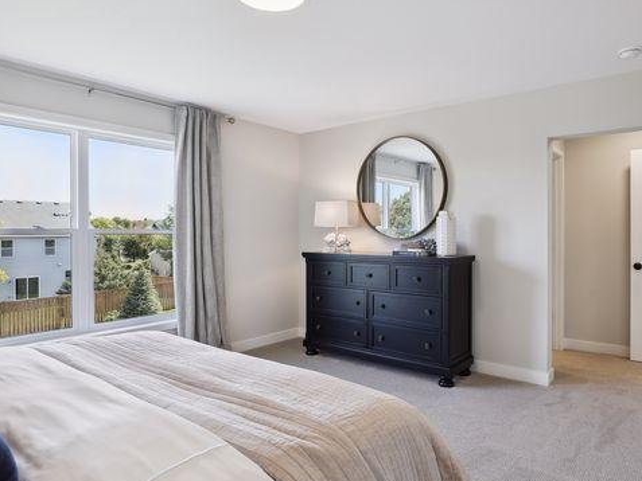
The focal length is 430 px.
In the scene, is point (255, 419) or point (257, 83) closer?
point (255, 419)

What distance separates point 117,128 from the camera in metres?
3.79

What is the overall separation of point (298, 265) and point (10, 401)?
393 centimetres

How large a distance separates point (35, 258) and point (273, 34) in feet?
8.04

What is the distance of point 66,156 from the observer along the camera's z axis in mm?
3640

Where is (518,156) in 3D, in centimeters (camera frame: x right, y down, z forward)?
(166, -70, 348)

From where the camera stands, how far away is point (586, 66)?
2882mm

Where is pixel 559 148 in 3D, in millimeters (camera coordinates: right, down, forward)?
(2496, -966, 4321)

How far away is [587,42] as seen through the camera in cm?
252

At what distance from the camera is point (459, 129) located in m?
3.84

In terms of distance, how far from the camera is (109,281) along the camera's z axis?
3.88 metres

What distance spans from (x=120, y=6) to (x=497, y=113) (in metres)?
2.84

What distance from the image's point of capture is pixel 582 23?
2295 millimetres

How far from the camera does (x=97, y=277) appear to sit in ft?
12.5

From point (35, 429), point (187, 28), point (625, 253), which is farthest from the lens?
point (625, 253)

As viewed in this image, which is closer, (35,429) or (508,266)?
(35,429)

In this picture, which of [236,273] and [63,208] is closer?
[63,208]

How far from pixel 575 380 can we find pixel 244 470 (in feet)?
11.1

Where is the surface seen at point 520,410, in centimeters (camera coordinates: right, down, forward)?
(138, 117, 287)

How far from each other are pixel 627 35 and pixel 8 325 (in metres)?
4.54

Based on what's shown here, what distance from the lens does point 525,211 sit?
3445mm

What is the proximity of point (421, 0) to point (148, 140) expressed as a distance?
9.16 feet

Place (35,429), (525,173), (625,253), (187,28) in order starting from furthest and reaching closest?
(625,253), (525,173), (187,28), (35,429)
